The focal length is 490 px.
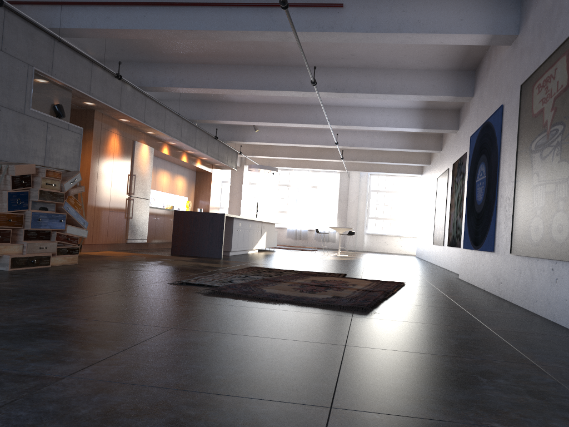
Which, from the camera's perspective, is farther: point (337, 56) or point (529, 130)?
point (337, 56)

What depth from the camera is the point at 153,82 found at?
10.2 meters

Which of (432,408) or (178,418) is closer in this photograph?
(178,418)

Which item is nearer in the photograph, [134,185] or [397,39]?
[397,39]

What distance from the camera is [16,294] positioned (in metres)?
3.98

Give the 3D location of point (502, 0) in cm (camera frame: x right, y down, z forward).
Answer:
(261, -296, 653)

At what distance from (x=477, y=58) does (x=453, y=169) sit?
4.24m

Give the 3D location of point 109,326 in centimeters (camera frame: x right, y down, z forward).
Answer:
(-122, 63, 306)

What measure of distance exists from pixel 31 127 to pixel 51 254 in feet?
6.45

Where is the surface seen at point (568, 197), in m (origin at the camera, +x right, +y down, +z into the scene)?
(2.36, -0.24, 4.42)

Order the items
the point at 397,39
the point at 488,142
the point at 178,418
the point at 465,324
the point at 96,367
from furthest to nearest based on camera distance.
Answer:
the point at 488,142 > the point at 397,39 > the point at 465,324 > the point at 96,367 > the point at 178,418

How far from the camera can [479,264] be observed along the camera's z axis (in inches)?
310

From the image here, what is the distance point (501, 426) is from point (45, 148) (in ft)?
24.2

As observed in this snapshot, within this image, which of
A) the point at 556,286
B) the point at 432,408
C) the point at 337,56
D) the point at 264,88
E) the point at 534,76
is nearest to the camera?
the point at 432,408

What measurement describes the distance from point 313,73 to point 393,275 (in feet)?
14.0

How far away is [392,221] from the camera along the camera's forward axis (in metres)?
23.9

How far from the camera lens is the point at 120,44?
9303 mm

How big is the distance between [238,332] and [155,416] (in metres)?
1.47

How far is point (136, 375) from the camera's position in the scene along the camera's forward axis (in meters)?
2.12

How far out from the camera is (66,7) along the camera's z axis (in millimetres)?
7362

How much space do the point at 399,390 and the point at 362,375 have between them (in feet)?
0.81

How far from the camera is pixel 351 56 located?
9060 mm

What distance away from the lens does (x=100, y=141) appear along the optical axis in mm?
9591
